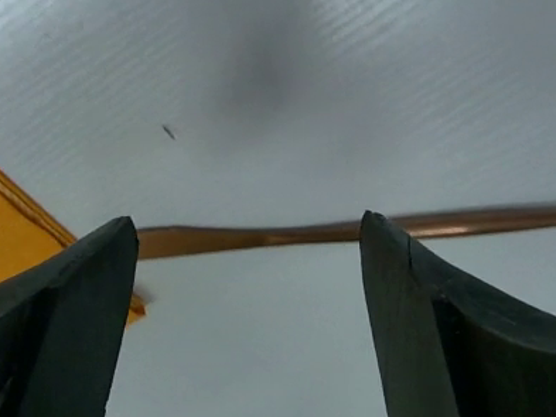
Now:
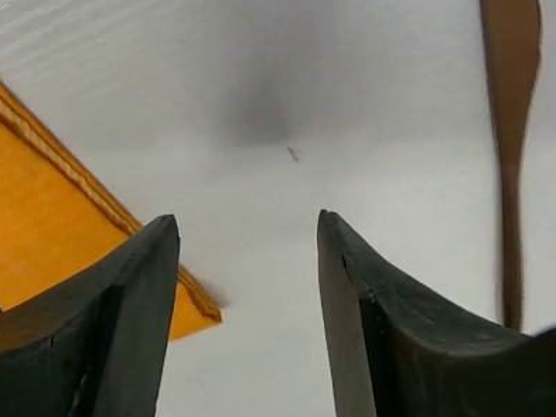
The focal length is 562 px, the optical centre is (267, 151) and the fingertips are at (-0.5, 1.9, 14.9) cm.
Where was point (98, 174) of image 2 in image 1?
[5, 169]
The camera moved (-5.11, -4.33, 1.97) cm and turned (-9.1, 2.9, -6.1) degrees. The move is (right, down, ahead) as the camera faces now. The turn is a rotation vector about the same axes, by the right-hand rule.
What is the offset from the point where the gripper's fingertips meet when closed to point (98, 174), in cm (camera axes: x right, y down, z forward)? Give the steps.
Match in image 1: (5, 169)
Lens distortion: small
With the camera's turn undone = (5, 169) rotated by (9.1, -2.9, 6.1) degrees = (-29, 48)
Disparity in x = -29 − 98 = -127 px
Pixels from centre = -29 − 267 = -296 px
Depth = (focal length × move right − pixels from centre × move ahead) ÷ disparity = (562 × (-5.11) − (-296) × 1.97) ÷ (-127) = (-2871.82 − (-583.12)) ÷ (-127) = -2288.7 ÷ (-127) = 18.0 cm
Right of the camera = (x − centre x) × depth ÷ focal length = (98 − 267) × 18.0 ÷ 562 = -5.4 cm
Down from the camera = (y − centre y) × depth ÷ focal length = (174 − 151) × 18.0 ÷ 562 = 0.7 cm
Offset = (right, down, depth) − fingertips = (-5.4, 0.7, 18.0) − (-0.5, 1.9, 14.9) = (-4.9, -1.2, 3.1) cm
Between the fingers? no
